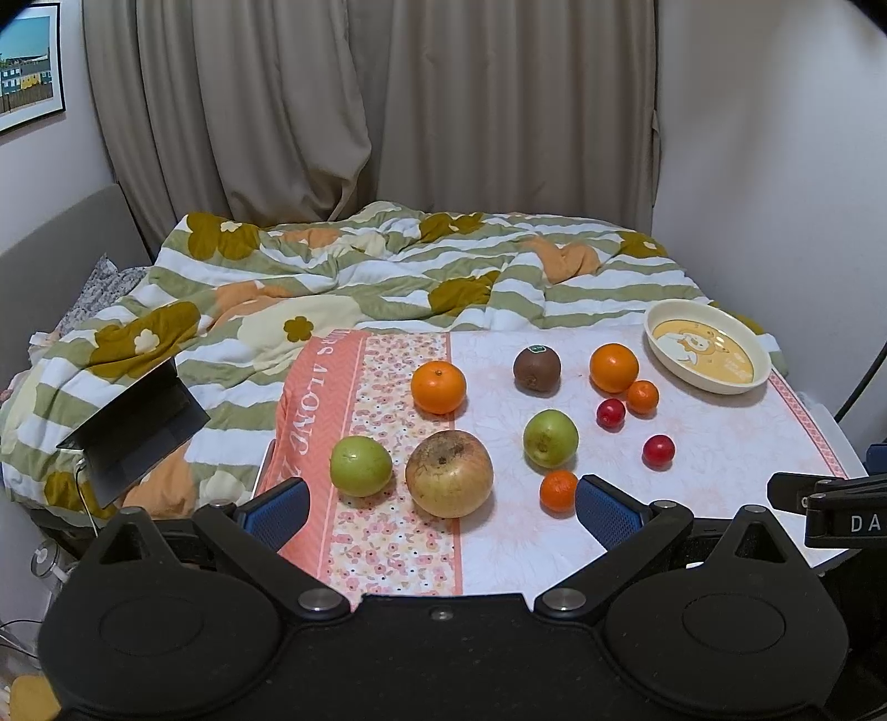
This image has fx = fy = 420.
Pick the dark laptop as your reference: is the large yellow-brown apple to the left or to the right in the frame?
Right

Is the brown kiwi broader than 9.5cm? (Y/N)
N

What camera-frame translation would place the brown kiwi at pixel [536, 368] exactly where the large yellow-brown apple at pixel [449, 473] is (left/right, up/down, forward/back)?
Left by 9.6cm / down by 8.6cm / back by 13.1cm

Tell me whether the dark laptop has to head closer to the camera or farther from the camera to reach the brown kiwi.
Closer

